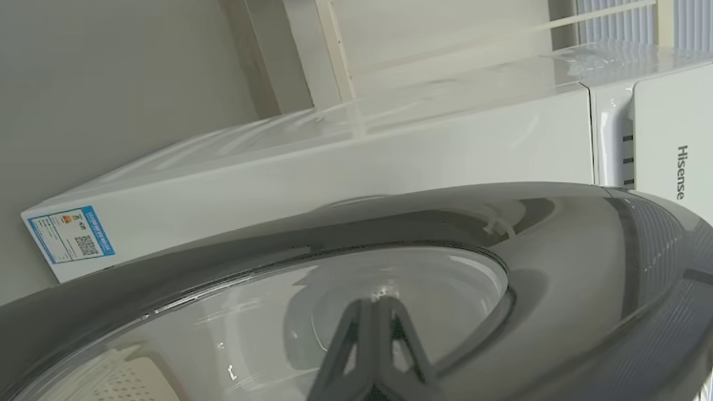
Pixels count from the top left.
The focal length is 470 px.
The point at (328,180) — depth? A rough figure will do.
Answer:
Around 46cm.
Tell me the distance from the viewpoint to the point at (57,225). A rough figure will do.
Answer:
Around 54cm.
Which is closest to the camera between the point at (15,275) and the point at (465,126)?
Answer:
The point at (465,126).
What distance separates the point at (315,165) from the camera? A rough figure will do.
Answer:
Around 46cm.
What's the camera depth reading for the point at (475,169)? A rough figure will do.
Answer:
Around 42cm.
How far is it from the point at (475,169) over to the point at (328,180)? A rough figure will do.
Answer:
Around 14cm.
